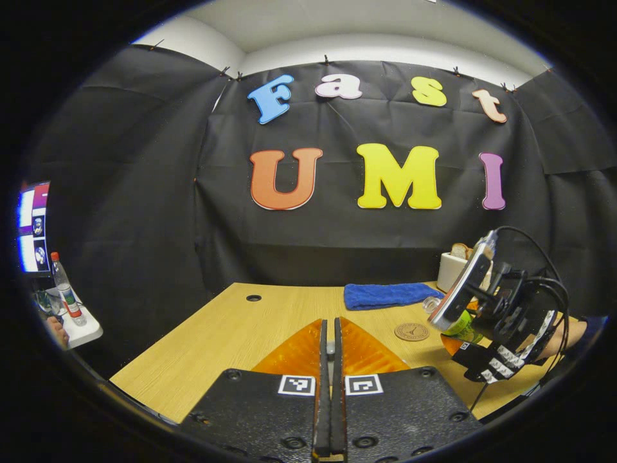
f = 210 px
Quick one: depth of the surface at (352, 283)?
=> 74.0 cm.
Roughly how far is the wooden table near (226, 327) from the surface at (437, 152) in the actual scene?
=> 99.9 cm.
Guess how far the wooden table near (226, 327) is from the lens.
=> 43.6 cm.
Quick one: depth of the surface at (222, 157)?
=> 82.0 cm.
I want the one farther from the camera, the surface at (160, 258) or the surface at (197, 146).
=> The surface at (197, 146).
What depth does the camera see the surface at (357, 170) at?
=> 73.5 cm.
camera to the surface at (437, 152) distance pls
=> 66.1 cm.
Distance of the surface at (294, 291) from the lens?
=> 71.0 cm.
